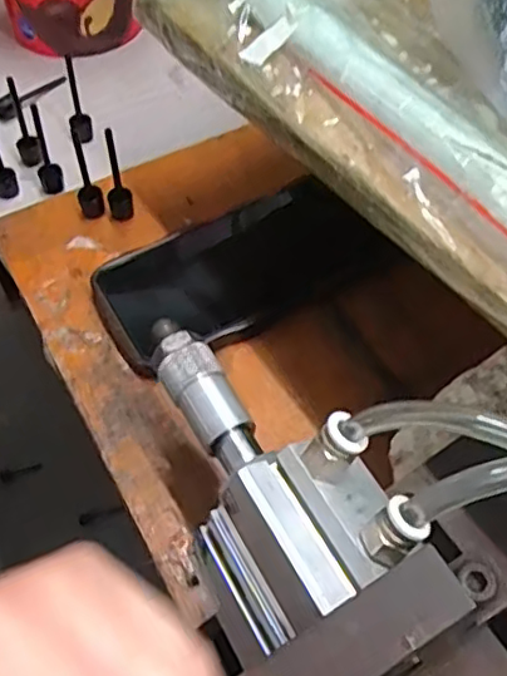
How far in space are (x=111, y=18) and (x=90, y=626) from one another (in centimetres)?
48.1

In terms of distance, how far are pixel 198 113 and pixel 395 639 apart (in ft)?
1.32

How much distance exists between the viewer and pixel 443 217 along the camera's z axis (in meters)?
0.24

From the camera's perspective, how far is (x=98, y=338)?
378 mm

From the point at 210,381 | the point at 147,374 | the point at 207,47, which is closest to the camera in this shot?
the point at 210,381

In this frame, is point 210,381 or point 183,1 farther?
point 183,1

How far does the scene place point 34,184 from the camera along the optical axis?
45.7cm

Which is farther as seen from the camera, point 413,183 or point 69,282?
point 69,282

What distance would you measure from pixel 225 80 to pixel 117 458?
180mm

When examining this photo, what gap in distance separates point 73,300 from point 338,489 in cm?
21.7

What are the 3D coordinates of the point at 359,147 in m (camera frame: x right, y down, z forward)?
(0.039, -0.071, 0.261)

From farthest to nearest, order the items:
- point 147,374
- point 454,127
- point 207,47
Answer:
point 147,374
point 207,47
point 454,127

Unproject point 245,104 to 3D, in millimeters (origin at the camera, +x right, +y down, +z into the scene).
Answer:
(-4, -102, 304)

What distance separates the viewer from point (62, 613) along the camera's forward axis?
0.497 feet

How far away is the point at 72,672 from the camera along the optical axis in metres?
0.14

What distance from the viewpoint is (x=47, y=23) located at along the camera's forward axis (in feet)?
1.69

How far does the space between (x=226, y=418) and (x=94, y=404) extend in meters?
0.11

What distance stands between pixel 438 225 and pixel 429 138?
0.03 m

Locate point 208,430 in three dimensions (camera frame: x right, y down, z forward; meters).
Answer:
(-0.017, 0.034, 0.269)

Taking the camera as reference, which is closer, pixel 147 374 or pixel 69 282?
pixel 147 374

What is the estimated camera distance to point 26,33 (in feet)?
1.73

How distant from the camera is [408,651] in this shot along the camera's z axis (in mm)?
193

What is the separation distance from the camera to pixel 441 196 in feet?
0.79
